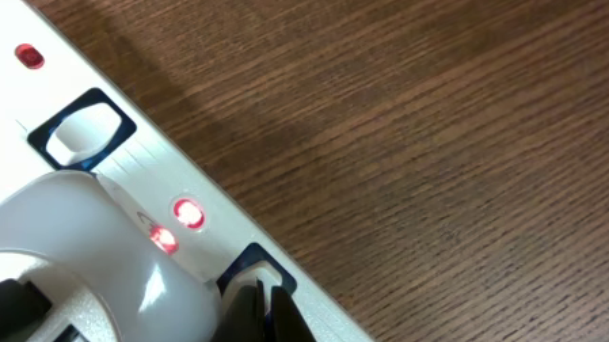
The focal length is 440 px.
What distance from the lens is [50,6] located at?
0.394 ft

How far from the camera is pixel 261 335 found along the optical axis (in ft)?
0.25

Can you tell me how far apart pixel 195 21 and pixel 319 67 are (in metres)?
0.04

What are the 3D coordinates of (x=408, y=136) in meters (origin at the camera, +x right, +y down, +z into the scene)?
(0.031, -0.011, 0.135)

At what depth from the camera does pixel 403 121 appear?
0.14 meters

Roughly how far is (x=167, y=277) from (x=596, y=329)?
13.2 centimetres

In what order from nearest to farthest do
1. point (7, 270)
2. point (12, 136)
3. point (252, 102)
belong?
1. point (7, 270)
2. point (12, 136)
3. point (252, 102)

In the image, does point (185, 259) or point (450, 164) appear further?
point (450, 164)

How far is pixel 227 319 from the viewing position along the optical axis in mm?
76

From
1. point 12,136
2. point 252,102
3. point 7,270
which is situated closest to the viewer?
point 7,270

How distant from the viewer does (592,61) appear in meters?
0.14

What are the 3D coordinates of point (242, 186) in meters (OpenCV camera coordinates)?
(-0.018, 0.004, 0.127)

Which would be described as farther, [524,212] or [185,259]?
[524,212]

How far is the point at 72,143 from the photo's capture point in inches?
3.78

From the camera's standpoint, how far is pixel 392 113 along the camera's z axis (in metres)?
0.14

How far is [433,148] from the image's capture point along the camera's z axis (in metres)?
0.14

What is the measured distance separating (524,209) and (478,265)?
0.87 inches

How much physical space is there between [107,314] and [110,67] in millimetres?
83

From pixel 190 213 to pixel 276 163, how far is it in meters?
0.03

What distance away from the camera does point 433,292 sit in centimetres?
13.4

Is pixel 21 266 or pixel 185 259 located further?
pixel 185 259

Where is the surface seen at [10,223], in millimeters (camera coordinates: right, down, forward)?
(-47, 8, 66)
